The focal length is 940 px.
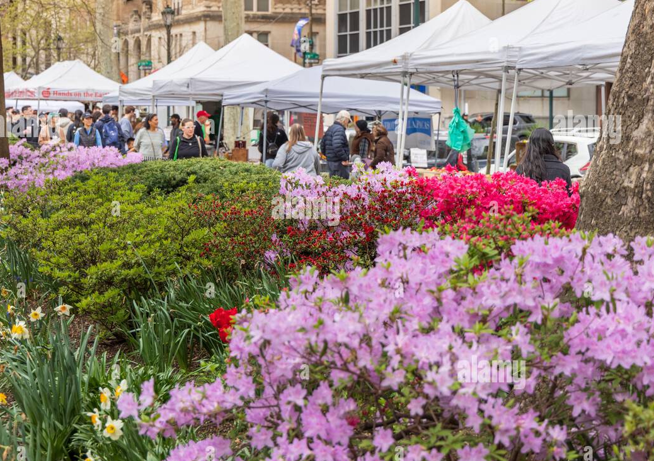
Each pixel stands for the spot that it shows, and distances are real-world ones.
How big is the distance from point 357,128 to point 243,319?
1506 cm

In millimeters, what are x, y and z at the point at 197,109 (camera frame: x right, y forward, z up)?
(-7094, 51378, 6627)

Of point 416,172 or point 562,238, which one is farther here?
point 416,172

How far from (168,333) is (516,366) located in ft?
11.1

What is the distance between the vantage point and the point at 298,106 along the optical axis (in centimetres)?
2148

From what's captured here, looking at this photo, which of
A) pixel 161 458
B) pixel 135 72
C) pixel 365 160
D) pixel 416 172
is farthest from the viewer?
pixel 135 72

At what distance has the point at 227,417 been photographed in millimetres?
3275

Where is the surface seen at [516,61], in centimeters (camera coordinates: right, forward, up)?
(252, 1254, 224)

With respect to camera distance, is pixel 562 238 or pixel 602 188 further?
pixel 602 188

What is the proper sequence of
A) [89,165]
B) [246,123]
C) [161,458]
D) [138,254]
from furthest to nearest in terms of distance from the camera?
[246,123]
[89,165]
[138,254]
[161,458]

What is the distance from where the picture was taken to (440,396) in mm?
2893

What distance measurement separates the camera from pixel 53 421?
4.39 meters

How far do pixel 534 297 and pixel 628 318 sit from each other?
29 cm

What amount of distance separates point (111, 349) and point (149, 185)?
15.6ft

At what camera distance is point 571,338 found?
2878 mm

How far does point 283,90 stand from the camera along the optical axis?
60.8 feet

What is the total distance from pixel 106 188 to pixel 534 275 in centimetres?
731

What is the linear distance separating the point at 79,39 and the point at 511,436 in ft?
210

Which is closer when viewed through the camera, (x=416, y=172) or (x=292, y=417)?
(x=292, y=417)

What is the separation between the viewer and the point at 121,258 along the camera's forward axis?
22.4 ft

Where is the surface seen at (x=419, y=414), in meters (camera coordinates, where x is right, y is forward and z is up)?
(0.28, 2.88, -0.56)

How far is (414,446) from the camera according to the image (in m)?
2.76

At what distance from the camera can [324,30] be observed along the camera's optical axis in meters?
63.3
